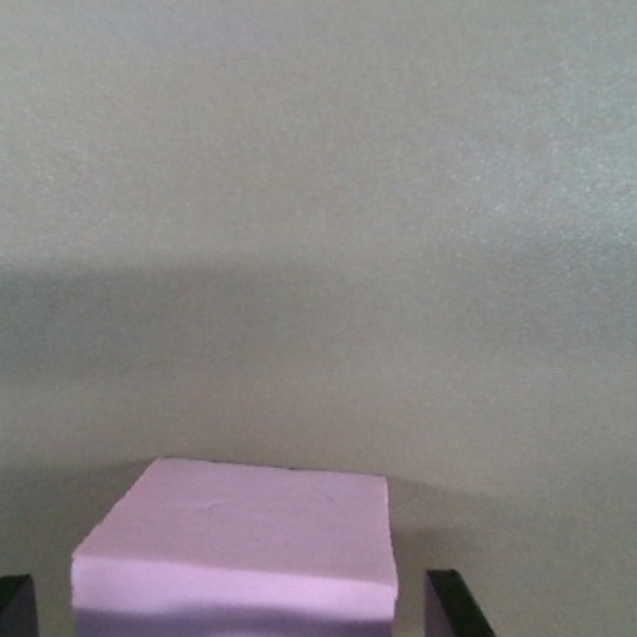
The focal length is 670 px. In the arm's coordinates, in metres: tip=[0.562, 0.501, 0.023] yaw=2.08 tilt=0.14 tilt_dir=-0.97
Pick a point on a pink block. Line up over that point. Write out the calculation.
Pink block: pixel (235, 586)
Going straight down, the gripper lands at: (233, 582)
Error right in the image ~ 0.008 m
Error up in the image ~ 0.019 m
Image right, in the arm's axes = (cos(yaw), sin(yaw)) = (cos(2.08), sin(2.08)) = (-0.487, 0.873)
Image up, in the arm's axes = (-sin(yaw), cos(yaw)) = (-0.873, -0.487)
Move = error right * image right + error up * image up = 0.008 * (-0.487, 0.873) + 0.019 * (-0.873, -0.487) = (-0.020, -0.002) m
New position = tip + move = (0.562, 0.501) + (-0.020, -0.002) = (0.542, 0.499) m
Distance to move = sqrt((-0.020)**2 + (-0.002)**2) = 0.02010 m
Lined up to begin with (within 0.02 m)? 0.02010 >= 0.02, so no
